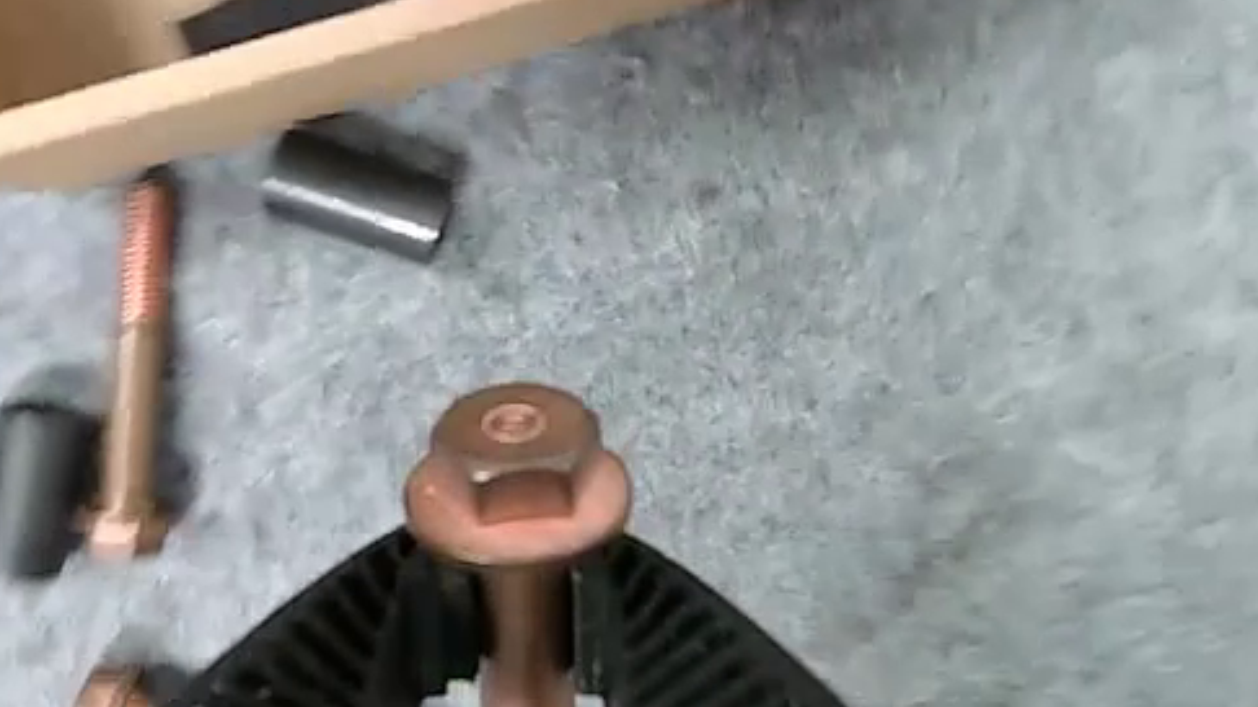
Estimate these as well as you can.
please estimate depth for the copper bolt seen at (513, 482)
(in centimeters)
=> 11.4
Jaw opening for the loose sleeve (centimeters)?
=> 3.6
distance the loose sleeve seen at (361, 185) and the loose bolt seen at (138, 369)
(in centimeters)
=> 5.8
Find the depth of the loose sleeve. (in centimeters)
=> 22.5
